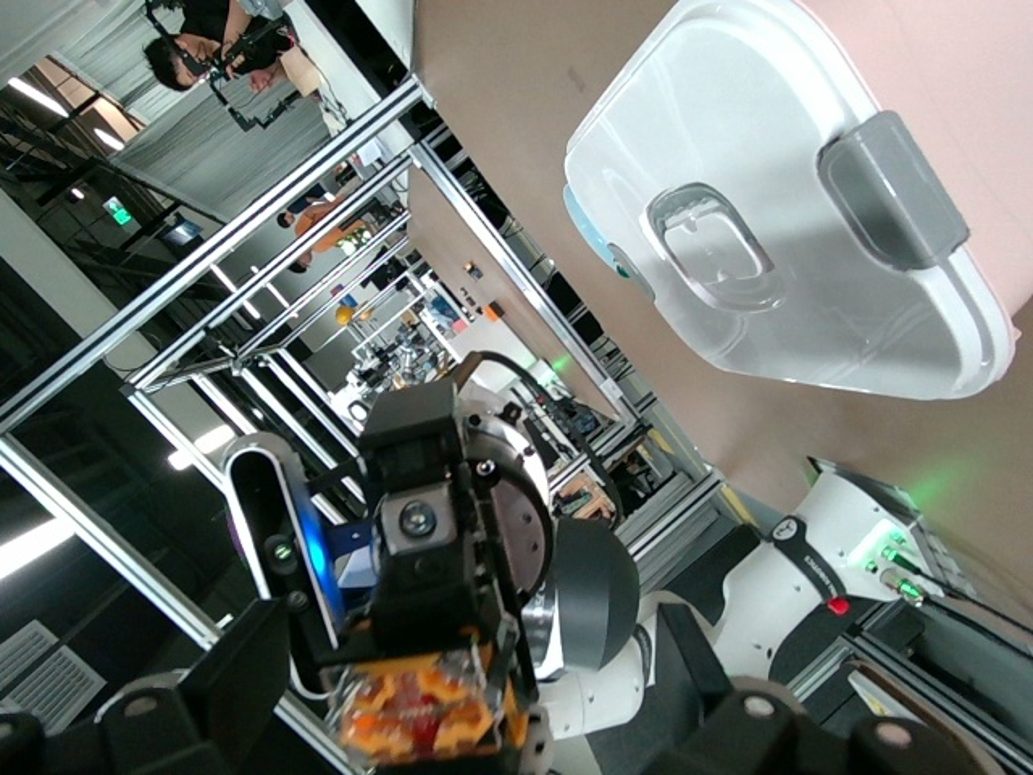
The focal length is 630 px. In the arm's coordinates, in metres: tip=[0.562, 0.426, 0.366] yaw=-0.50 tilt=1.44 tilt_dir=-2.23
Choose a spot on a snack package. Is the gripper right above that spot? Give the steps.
Snack package: at (430, 711)
Spot straight below the gripper: right of the picture
Offset right in the picture ≈ 0.013 m, after correcting for the viewing angle (in raw pixels, the point is left of the landing spot)
Offset up in the picture ≈ -0.016 m
Picture right, in the arm's axes = (cos(yaw), sin(yaw)) = (cos(-0.50), sin(-0.50)) = (0.878, -0.479)
Picture up, in the arm's axes = (-sin(yaw), cos(yaw)) = (0.479, 0.878)
Move = offset right * picture right + offset up * picture up = 0.013 * (0.878, -0.479) + (-0.016) * (0.479, 0.878) = (0.004, -0.020) m
New position = tip + move = (0.562, 0.426) + (0.004, -0.020) = (0.566, 0.406) m
Length of the move = sqrt(0.004^2 + (-0.020)^2) = 0.02040 m
Lined up (within 0.02 m)? 0.02040 >= 0.02, so no
